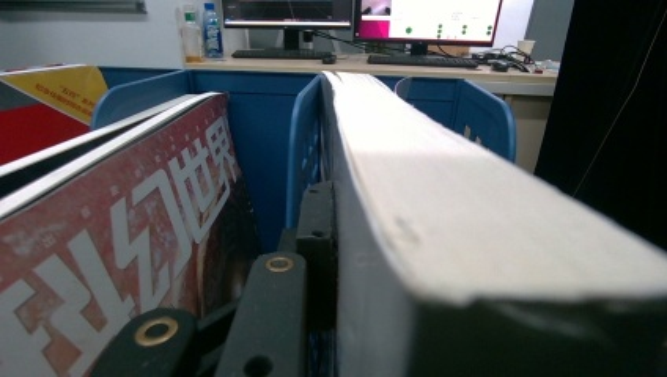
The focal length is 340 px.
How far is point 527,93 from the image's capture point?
119.8 cm

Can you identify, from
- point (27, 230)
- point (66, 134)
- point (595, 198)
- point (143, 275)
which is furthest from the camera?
point (595, 198)

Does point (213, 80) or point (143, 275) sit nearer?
point (143, 275)

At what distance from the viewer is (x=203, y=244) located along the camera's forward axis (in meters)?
0.16

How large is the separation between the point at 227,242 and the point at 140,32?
4.464 feet

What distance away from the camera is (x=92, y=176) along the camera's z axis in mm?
94

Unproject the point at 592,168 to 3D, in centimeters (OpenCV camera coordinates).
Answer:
(74.7, -5.9, 96.9)

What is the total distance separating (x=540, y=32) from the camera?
9.828 feet

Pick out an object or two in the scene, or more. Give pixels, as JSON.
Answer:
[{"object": "blue divider", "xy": [307, 157]}]

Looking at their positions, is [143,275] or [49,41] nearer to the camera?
[143,275]

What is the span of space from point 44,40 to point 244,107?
1546mm

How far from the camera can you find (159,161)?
0.13m

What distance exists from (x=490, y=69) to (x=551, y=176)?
18.67 inches

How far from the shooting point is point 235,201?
208mm

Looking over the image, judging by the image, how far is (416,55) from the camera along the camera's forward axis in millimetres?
1524

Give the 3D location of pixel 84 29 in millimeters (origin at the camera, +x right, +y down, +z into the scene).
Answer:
(-905, -587, 1238)

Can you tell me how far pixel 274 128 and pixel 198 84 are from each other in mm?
53

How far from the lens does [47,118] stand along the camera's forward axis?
18.7 cm
